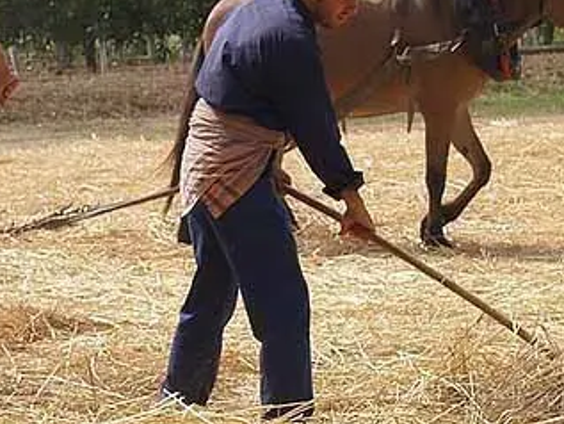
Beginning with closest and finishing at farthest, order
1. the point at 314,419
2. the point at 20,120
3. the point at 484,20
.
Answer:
the point at 314,419
the point at 484,20
the point at 20,120

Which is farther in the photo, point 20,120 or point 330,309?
point 20,120

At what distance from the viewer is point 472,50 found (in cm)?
1157

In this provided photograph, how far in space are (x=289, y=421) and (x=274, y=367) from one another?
280 mm

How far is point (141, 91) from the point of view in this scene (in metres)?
24.9

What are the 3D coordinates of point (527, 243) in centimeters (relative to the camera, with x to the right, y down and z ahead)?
(148, 19, 1154)

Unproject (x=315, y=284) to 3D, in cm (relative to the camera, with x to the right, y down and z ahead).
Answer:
(18, 38, 1018)

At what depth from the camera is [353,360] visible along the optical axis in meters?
7.98

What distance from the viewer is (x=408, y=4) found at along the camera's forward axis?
11.8 meters

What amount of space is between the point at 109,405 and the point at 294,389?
628 millimetres

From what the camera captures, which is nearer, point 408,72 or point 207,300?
point 207,300

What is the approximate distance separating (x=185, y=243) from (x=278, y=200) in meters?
4.63

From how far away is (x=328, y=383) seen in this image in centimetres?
751

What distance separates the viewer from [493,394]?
6.61m

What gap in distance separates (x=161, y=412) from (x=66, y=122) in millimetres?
17476

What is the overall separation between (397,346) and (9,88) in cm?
200

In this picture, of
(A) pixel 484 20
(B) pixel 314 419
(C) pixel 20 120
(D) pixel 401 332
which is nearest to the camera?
(B) pixel 314 419

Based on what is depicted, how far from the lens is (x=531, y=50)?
31.1 m

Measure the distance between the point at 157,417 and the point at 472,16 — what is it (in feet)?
19.6

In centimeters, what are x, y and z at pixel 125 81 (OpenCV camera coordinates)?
(-210, -176, 2580)

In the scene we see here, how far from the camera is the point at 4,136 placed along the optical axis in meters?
21.8

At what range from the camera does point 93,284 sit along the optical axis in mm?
10342

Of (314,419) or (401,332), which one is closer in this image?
(314,419)
